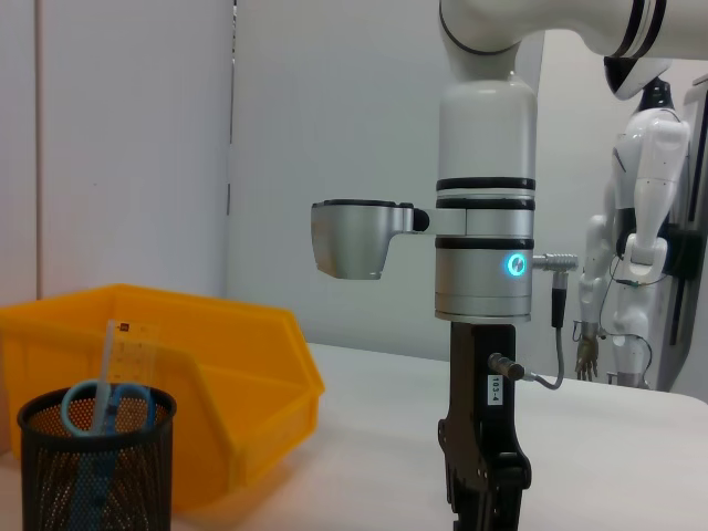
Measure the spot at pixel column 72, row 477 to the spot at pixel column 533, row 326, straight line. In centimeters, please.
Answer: 255
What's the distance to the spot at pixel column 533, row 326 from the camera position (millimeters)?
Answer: 2719
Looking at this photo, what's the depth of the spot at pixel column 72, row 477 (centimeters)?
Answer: 33
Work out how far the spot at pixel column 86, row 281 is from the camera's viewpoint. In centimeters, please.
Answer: 62
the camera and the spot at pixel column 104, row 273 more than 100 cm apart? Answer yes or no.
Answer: no
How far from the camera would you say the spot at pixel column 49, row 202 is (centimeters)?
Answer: 56
